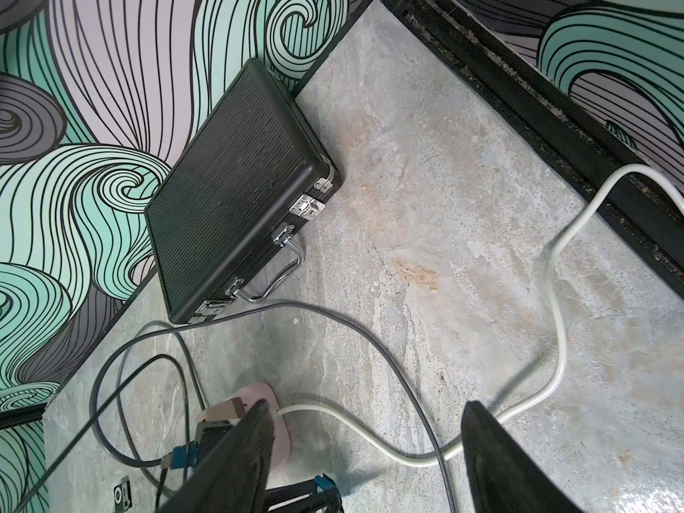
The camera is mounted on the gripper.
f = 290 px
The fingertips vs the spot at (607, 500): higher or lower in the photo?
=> higher
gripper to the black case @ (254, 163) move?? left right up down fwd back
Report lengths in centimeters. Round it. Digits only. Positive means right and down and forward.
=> [-14, -2, 30]
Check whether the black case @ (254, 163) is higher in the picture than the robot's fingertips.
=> yes
